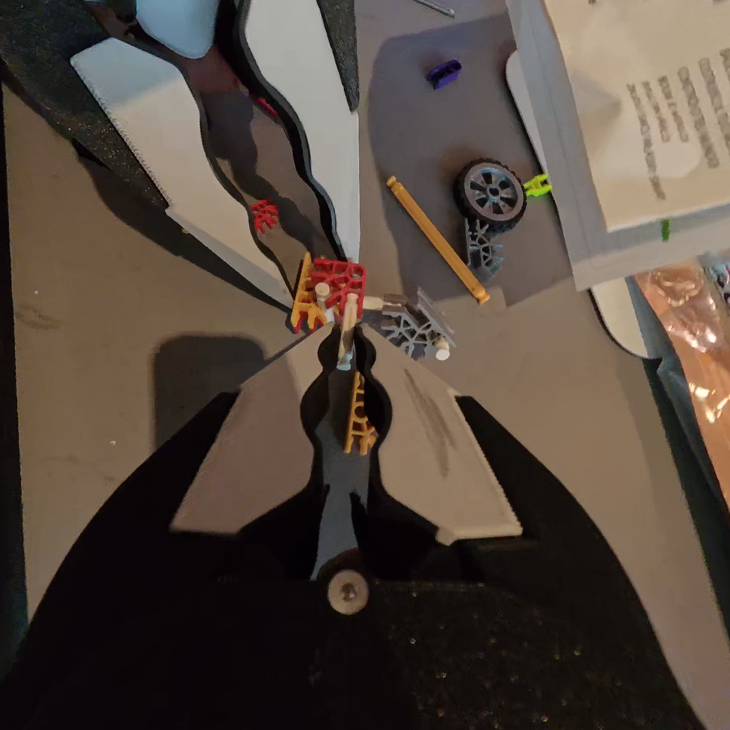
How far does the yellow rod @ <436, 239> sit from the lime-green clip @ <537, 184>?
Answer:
approx. 82 mm
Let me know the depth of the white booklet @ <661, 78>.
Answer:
approx. 89 mm
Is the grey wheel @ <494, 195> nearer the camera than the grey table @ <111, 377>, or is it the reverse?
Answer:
the grey table
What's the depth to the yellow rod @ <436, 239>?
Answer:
approx. 197 mm
